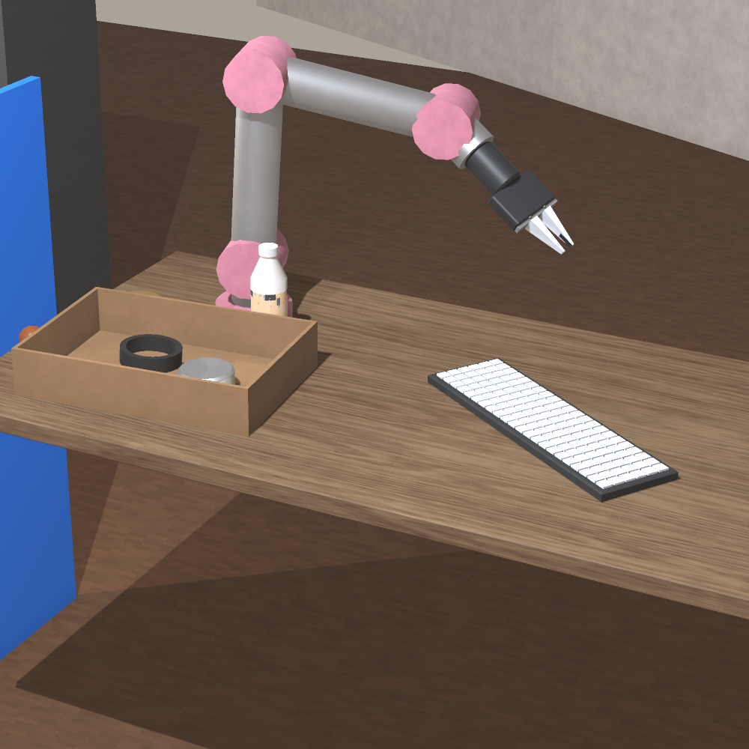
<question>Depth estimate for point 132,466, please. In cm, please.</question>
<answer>428 cm</answer>
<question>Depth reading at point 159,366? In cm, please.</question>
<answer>274 cm</answer>
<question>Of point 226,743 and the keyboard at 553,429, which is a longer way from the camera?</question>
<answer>Point 226,743</answer>
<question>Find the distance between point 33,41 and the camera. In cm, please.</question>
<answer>398 cm</answer>
